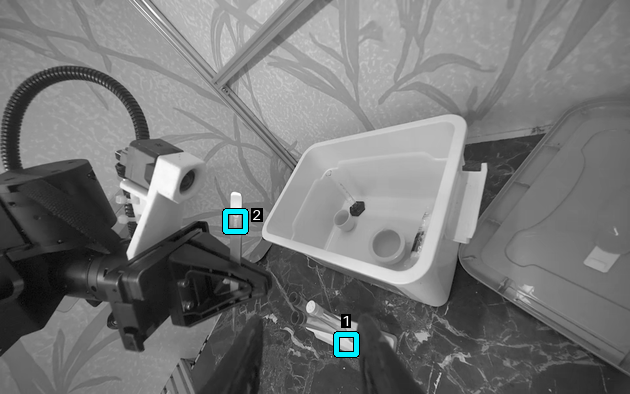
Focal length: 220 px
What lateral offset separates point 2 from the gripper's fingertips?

left: 5.7 cm

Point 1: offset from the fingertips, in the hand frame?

right: 6.6 cm; down: 26.6 cm; forward: 15.5 cm

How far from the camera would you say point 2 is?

18.4 cm

